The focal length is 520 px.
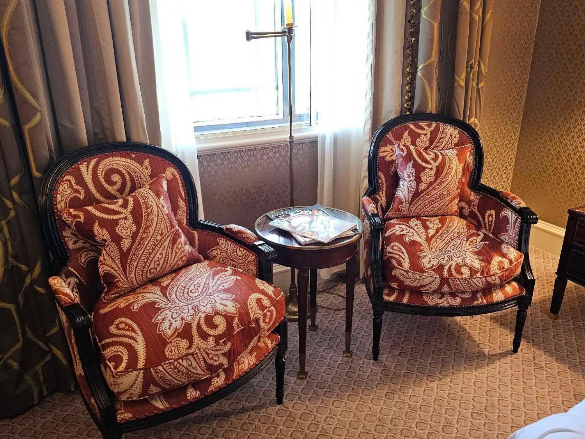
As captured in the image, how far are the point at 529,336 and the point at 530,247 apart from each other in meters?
1.16

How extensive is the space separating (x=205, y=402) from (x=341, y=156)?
156cm

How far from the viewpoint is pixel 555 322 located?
263cm

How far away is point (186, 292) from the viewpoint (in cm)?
180

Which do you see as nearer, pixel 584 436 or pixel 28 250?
pixel 584 436

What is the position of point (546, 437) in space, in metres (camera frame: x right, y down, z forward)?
(0.59, 0.51, 1.18)

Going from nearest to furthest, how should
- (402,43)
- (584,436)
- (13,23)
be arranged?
(584,436) < (13,23) < (402,43)

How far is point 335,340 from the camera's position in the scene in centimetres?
250

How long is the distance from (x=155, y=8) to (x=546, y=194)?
264 centimetres

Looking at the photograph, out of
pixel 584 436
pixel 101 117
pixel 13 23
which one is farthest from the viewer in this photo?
pixel 101 117

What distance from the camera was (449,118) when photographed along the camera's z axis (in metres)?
2.68

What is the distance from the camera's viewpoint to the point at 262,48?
103 inches

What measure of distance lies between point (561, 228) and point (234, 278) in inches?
94.7

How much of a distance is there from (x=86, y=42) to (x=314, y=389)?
165cm

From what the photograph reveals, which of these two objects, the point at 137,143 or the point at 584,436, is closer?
the point at 584,436

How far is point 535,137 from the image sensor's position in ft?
10.9

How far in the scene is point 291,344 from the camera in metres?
2.49

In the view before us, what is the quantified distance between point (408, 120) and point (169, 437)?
183 cm

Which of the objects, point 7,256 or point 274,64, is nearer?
point 7,256

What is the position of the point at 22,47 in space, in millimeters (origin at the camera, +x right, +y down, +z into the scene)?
(-896, -569, 1737)

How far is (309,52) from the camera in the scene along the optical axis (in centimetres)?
266

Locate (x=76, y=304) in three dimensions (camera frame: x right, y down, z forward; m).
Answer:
(-0.64, 0.25, 1.53)

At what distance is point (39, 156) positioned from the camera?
186 centimetres
